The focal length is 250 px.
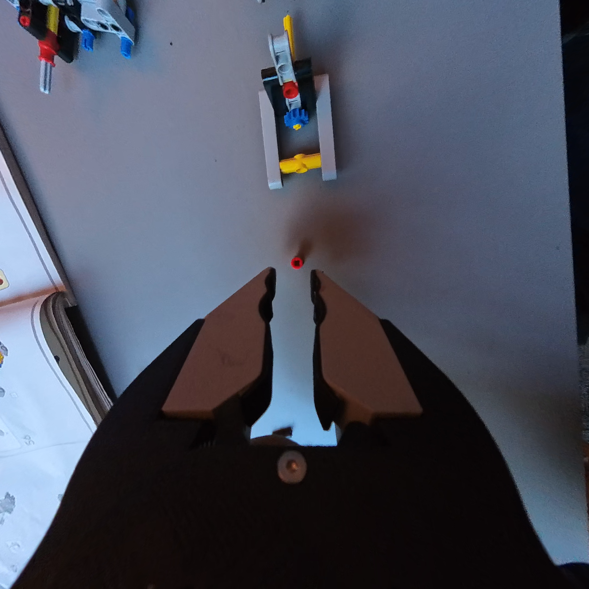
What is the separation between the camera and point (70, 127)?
16.6 cm

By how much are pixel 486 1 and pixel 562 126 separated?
0.077 meters

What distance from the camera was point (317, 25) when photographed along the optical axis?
0.140 metres

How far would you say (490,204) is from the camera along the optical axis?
0.477ft

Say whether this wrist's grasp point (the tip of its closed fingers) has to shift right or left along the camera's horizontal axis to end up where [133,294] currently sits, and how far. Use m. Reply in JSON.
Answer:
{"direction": "left", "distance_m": 0.118}

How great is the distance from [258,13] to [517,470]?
0.332m

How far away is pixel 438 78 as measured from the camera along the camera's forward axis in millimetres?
138

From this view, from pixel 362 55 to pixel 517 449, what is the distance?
26.7cm

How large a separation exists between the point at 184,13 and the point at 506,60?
185 millimetres

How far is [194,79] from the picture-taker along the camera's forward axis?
0.153 m

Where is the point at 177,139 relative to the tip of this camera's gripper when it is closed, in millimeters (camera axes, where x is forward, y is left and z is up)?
(7, 75, 85)

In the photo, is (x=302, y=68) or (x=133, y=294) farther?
(x=133, y=294)

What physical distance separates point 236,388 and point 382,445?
1.58 inches

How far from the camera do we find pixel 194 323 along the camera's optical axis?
0.093 meters

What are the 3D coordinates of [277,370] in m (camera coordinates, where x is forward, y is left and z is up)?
(0.178, 0.012, -0.055)

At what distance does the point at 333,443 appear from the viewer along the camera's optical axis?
182 mm

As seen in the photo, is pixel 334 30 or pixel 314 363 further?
pixel 334 30

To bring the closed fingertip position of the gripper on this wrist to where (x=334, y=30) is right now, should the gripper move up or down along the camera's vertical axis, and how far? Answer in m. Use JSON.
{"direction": "up", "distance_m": 0.134}

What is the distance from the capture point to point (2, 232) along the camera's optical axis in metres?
0.179

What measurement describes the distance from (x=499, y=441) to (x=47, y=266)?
340 mm

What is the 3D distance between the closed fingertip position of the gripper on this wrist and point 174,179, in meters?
0.101

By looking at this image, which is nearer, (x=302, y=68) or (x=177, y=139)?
(x=302, y=68)

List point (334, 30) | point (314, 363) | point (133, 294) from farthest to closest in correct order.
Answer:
1. point (133, 294)
2. point (334, 30)
3. point (314, 363)

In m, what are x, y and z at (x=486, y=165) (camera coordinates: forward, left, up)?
(0.142, -0.110, 0.074)

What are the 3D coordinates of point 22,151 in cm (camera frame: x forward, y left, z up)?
(17.2, 18.9, 10.0)

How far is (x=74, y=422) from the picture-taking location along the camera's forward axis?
18.4 centimetres

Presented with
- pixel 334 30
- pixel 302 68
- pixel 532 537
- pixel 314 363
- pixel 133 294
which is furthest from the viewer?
pixel 133 294
